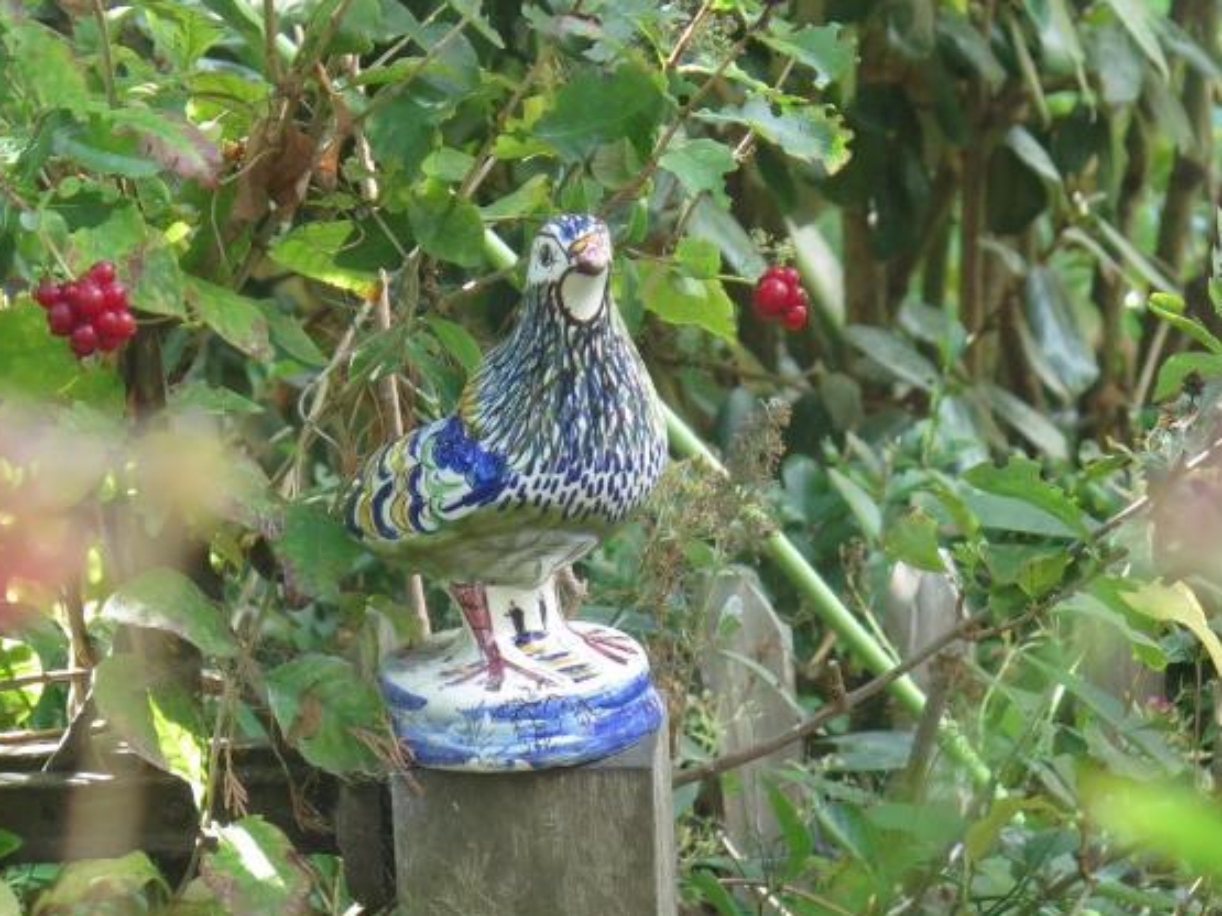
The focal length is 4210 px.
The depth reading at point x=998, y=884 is 171 cm.
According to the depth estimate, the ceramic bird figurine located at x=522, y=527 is 142 cm from the camera.
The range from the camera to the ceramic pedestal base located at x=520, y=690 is 144 cm.
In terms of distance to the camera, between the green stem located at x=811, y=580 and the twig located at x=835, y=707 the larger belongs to the green stem.
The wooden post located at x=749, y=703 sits 180 cm from the camera.
